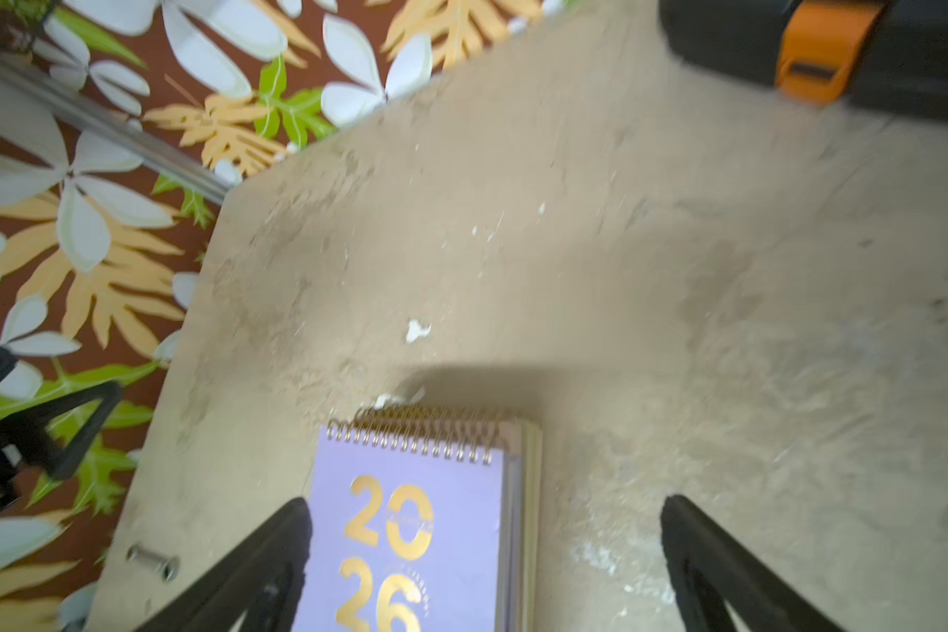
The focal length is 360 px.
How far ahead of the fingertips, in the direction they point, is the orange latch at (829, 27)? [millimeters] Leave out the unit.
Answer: 175
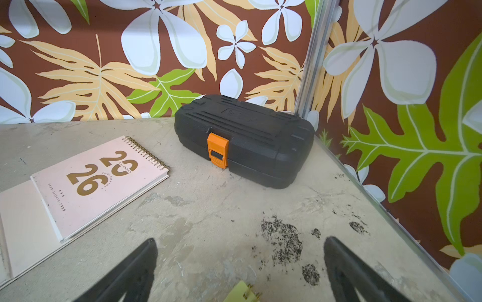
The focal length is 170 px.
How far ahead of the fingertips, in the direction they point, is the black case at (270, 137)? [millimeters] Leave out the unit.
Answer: 175
